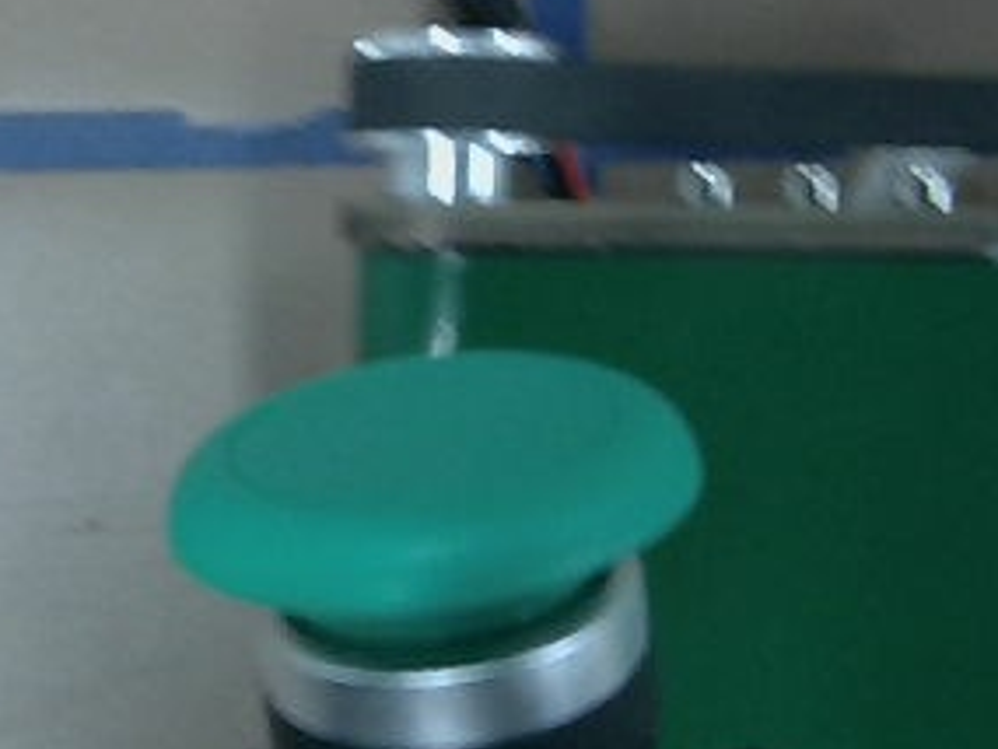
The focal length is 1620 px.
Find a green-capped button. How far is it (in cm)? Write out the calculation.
Position in the image: (411, 502)
Edges: (174, 526), (697, 471)
Span in the image = √((697 - 174)² + (526 - 471)²) = 526 px
Actual span ≈ 4.2 cm
Depth = focal length · actual span / span in the image = 1620 · 4.2 / 526 = 12.9 cm
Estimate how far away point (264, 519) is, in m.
0.122
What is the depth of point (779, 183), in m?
0.216
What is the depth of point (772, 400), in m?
0.201
